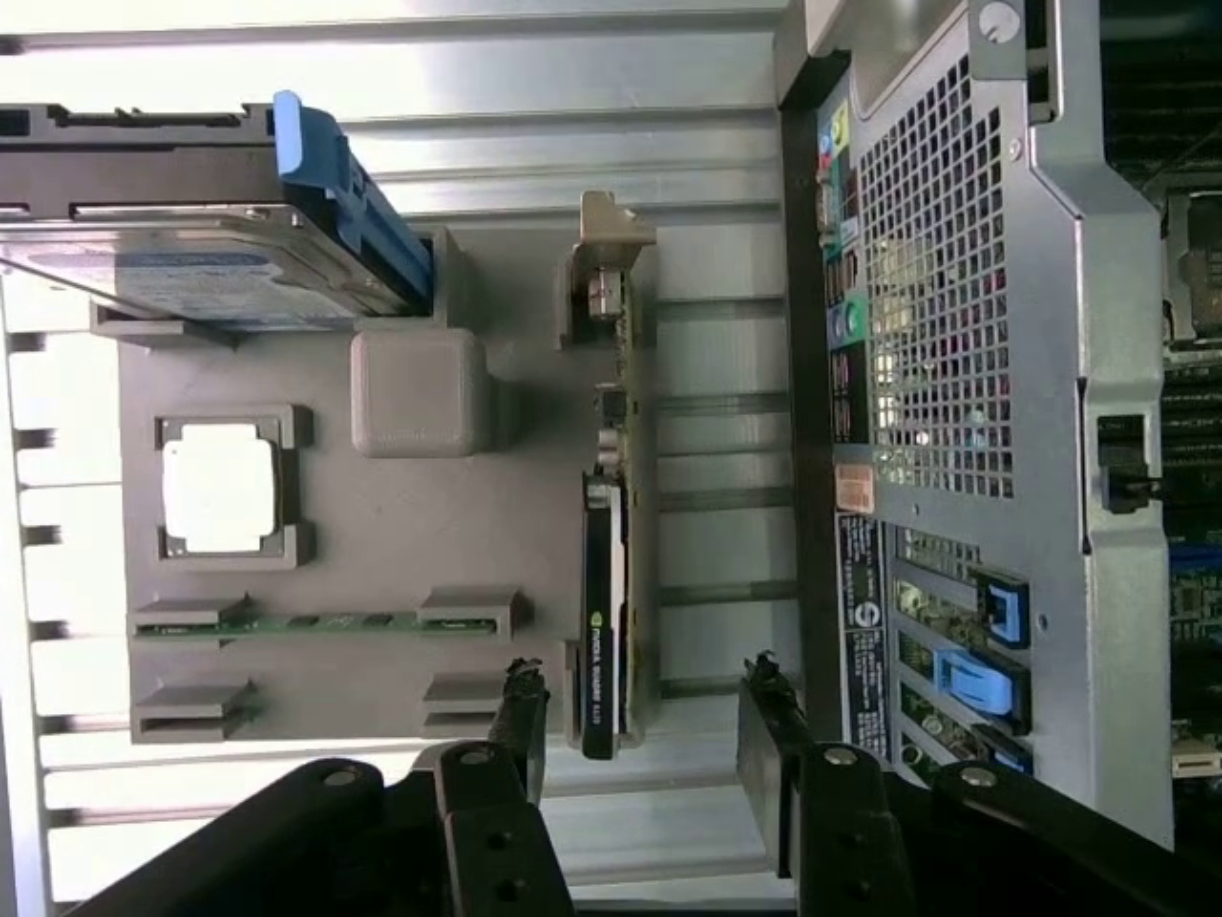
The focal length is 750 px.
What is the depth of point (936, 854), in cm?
9.4
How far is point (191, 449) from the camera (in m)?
0.288
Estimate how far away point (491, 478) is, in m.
0.310
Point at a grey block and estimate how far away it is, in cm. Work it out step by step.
Pixel: (422, 383)
Endpoints: (422, 329), (422, 457)
Span in the image = 457 - 329 = 128 px
Physical span ≈ 2.9 cm
Distance = focal length · physical span / span in the image = 750 · 2.9 / 128 = 17.0 cm
